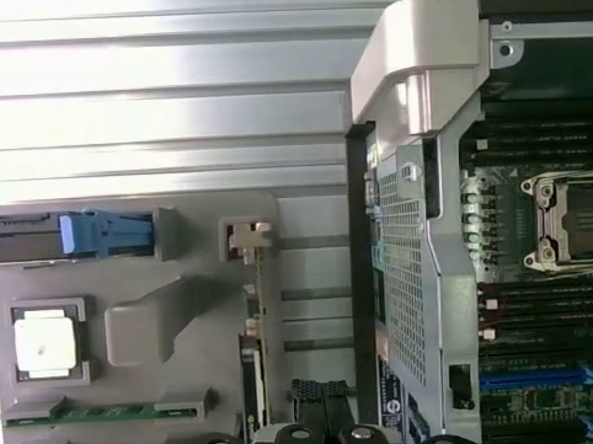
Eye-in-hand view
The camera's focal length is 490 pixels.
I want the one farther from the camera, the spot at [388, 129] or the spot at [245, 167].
spot at [245, 167]

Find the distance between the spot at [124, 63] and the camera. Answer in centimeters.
37.4

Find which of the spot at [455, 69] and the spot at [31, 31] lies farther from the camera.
spot at [31, 31]

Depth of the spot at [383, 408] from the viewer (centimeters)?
35.6

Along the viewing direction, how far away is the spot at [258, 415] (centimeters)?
29.2

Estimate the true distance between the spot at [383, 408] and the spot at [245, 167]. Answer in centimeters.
21.0

